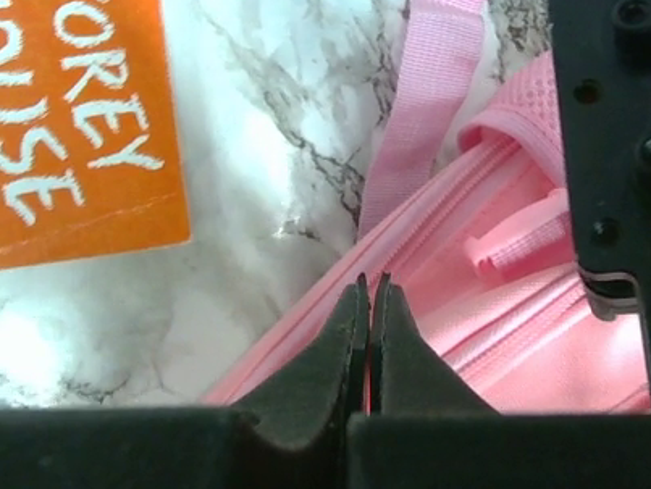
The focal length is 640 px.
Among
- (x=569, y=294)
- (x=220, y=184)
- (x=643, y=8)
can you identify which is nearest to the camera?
(x=643, y=8)

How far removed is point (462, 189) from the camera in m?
0.184

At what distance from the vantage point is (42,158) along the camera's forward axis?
0.541ft

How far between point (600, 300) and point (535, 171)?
0.333 feet

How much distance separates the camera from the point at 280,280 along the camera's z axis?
0.218 metres

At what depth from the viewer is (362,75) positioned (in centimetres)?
21.1

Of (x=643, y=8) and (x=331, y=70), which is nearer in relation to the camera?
(x=643, y=8)

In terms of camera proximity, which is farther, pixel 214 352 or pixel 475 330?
pixel 214 352

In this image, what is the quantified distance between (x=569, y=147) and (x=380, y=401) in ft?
0.136

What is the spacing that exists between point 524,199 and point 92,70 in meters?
0.121

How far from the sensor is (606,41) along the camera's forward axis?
81 millimetres

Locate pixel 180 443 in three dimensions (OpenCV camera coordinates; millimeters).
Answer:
(-8, 10, 35)

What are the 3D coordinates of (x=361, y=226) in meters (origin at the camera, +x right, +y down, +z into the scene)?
(0.012, -0.006, 0.218)

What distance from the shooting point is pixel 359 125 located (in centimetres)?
21.4

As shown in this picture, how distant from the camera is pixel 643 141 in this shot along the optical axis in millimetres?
71

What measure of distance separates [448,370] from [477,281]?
7.8cm

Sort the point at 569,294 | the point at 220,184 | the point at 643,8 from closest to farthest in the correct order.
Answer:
the point at 643,8 → the point at 569,294 → the point at 220,184

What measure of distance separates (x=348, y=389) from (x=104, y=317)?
5.40 inches

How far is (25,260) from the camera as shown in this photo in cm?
16.7

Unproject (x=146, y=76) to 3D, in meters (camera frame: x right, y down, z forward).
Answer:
(-0.046, -0.043, 0.168)

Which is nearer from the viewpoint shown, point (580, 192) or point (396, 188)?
point (580, 192)

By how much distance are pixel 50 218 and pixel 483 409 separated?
12.8 cm

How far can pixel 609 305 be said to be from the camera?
0.086 m
